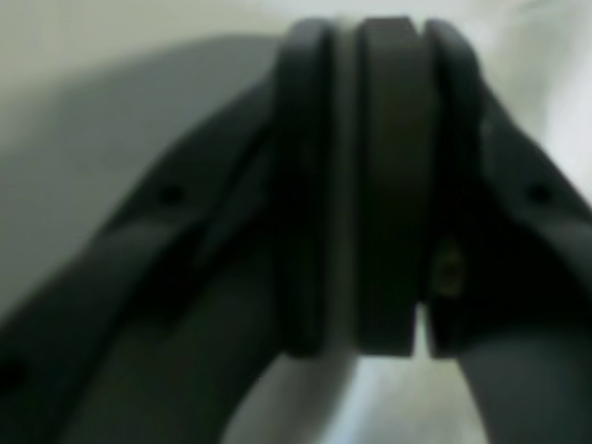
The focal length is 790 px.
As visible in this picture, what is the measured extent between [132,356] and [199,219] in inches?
0.65

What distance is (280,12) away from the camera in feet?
0.38

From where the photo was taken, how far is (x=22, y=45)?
0.378 feet

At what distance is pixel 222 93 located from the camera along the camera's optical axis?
11.5cm

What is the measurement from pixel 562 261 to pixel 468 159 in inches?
0.79

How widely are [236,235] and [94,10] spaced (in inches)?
1.93

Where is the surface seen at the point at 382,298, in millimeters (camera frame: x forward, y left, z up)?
(100, -11, -9)

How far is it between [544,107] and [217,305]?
60 millimetres

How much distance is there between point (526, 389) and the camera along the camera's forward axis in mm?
83

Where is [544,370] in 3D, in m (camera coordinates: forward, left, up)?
(0.078, -0.025, -0.015)

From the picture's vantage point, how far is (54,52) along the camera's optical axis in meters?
0.12

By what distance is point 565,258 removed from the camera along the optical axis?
7.3 centimetres

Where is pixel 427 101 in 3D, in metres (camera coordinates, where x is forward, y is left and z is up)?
(0.093, -0.016, 0.015)

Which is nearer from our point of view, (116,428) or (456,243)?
(116,428)

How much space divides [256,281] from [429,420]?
3.9 centimetres

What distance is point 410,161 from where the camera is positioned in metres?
0.09

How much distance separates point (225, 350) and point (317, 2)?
5.3cm

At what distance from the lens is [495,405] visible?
93 mm

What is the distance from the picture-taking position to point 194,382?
3.46 inches

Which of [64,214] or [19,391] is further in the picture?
[64,214]
